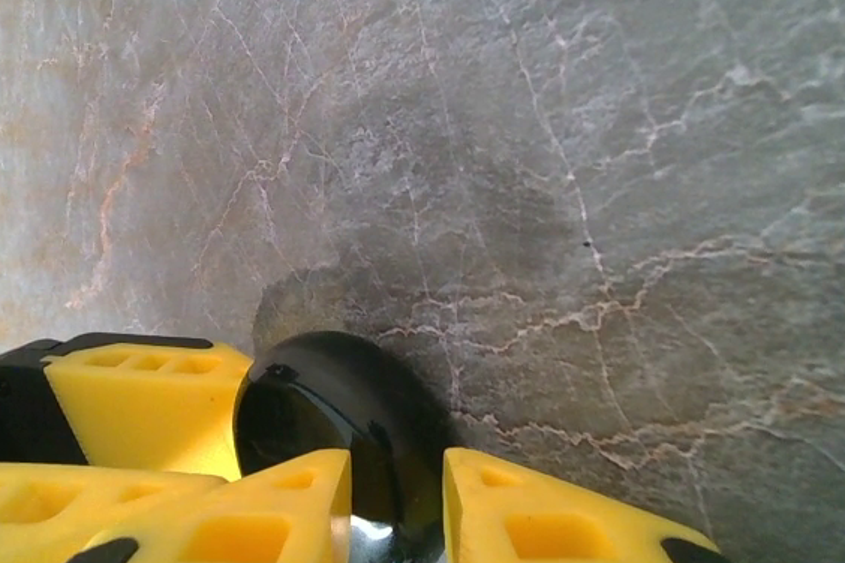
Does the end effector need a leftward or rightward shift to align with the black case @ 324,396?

Left, that's it.

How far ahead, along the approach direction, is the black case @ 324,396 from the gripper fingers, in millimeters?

Looks like 8 millimeters.

